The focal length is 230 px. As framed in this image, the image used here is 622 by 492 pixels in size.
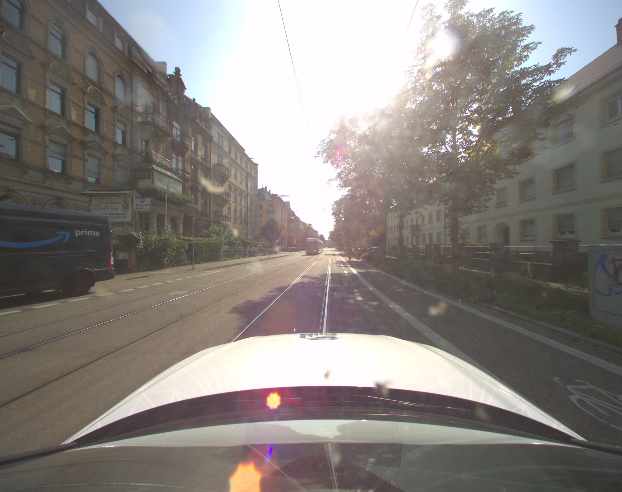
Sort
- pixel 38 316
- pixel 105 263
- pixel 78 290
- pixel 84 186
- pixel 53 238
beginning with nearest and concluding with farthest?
pixel 38 316, pixel 53 238, pixel 78 290, pixel 105 263, pixel 84 186

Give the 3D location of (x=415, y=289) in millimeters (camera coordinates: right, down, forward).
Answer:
(3670, 1627, 8564)

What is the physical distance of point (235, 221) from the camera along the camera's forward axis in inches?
1670

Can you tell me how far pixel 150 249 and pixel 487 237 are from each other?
90.5 ft

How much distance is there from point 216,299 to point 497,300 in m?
7.58

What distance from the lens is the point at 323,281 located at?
10.5m

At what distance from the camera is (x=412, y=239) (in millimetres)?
43122

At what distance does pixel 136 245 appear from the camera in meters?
13.2

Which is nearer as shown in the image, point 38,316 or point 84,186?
point 38,316

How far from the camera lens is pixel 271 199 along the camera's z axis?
233ft

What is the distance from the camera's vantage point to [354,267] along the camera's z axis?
712 inches

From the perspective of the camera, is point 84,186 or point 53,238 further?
point 84,186

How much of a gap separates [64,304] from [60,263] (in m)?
1.38

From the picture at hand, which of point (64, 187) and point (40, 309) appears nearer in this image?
point (40, 309)

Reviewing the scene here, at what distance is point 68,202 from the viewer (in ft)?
50.4

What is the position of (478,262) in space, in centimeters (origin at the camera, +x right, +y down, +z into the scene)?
(975, 107, 1392)

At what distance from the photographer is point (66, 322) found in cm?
477

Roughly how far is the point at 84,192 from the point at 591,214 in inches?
1263

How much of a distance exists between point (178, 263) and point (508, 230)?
27.7m

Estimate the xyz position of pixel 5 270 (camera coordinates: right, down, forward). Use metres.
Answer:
(-7.70, 0.62, 5.78)

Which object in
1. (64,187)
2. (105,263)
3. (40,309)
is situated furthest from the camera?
(64,187)

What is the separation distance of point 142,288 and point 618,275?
1274 centimetres

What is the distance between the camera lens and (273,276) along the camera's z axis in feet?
41.4
